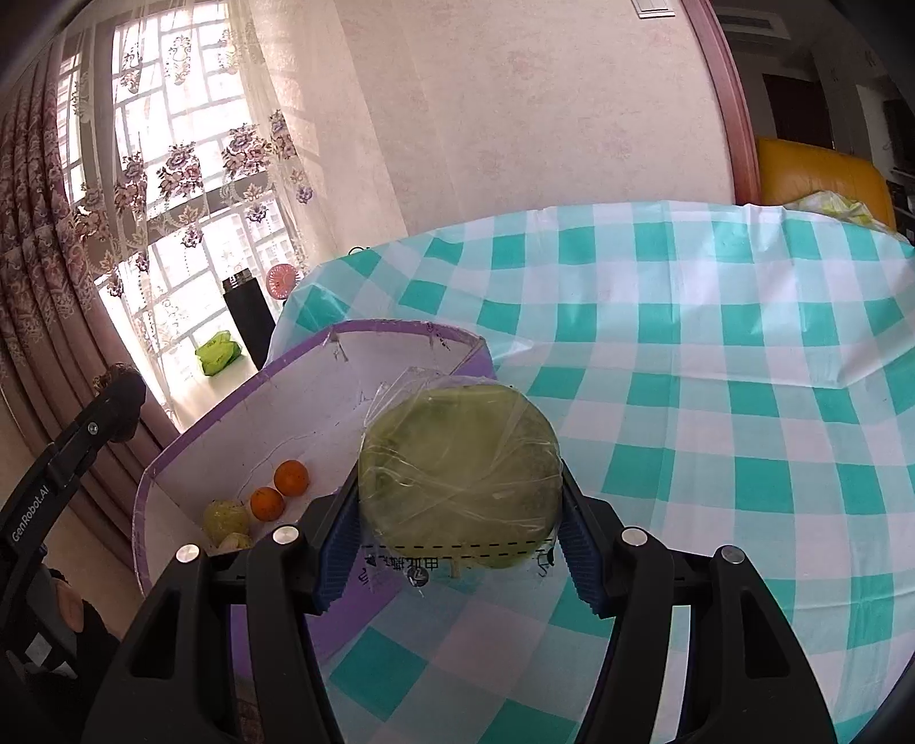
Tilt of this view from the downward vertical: 61°
